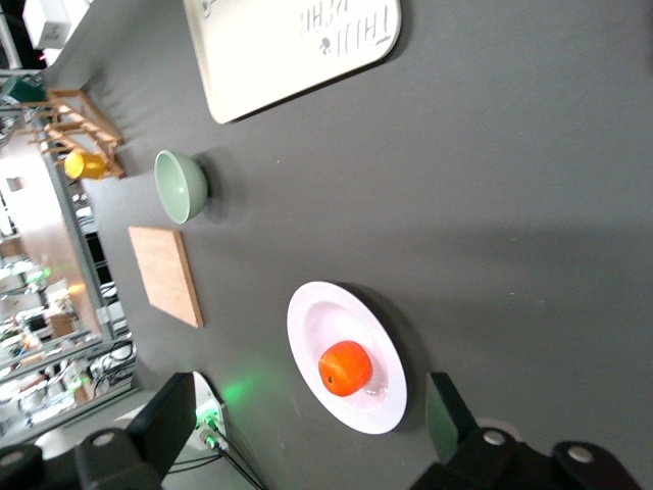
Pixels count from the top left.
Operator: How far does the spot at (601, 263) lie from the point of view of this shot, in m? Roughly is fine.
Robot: The camera is 0.31 meters from the spot at (601, 263).
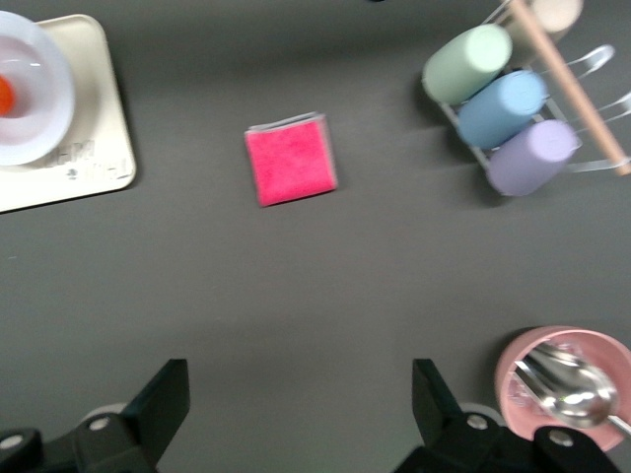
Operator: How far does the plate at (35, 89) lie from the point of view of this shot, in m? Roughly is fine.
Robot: The camera is 0.60 meters from the plate at (35, 89).
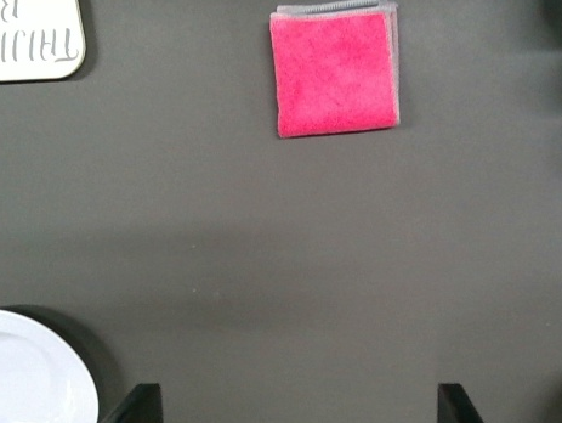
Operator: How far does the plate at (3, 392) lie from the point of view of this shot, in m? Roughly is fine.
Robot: The camera is 0.59 meters from the plate at (3, 392).
